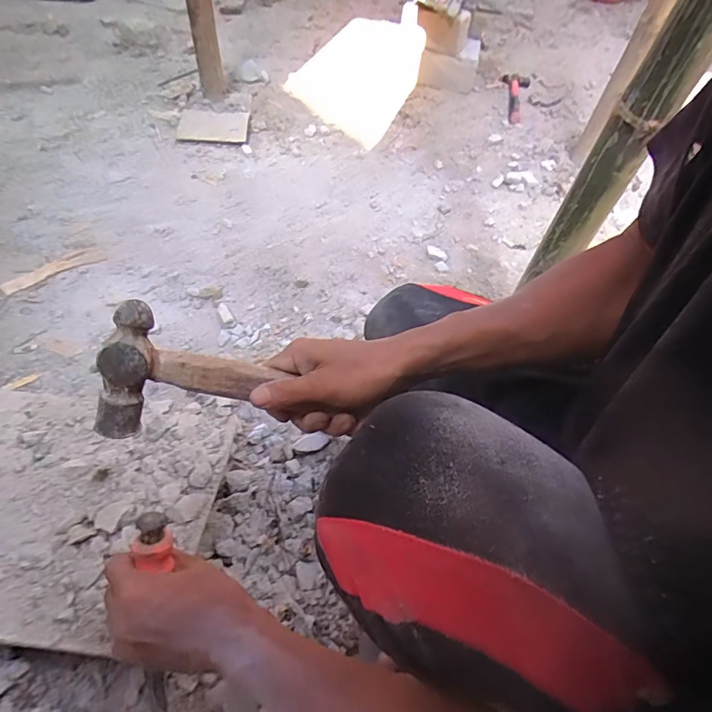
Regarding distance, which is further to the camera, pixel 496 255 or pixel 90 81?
pixel 90 81

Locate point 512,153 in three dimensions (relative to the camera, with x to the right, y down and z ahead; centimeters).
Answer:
(43.1, -55.6, 129.1)

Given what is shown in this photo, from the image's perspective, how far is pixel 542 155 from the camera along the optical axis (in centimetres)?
129.6

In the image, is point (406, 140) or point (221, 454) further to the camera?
point (406, 140)

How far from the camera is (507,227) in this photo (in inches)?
43.52

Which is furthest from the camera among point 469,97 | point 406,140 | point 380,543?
point 469,97

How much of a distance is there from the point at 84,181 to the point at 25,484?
30.52 inches

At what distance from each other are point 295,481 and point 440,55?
1.28 meters

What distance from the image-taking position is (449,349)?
384 millimetres

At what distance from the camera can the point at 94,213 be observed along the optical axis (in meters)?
0.98

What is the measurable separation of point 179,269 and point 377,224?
42.7cm

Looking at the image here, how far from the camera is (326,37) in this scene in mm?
1590

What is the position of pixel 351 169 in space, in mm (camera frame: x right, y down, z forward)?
(-12, -461, 1163)

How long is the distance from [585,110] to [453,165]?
0.58 m

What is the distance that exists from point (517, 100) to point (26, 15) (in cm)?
159.5

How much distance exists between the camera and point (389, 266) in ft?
3.20

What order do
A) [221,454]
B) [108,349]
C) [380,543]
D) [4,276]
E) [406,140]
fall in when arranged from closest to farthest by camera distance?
[380,543] < [108,349] < [221,454] < [4,276] < [406,140]

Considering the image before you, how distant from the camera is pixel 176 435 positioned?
2.046 ft

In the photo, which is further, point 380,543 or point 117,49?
point 117,49

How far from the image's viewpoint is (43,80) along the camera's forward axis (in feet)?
4.24

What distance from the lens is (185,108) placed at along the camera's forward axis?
1256 mm

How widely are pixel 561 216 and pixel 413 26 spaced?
3.374ft

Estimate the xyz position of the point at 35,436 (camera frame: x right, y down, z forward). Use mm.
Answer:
(-404, 102, 594)
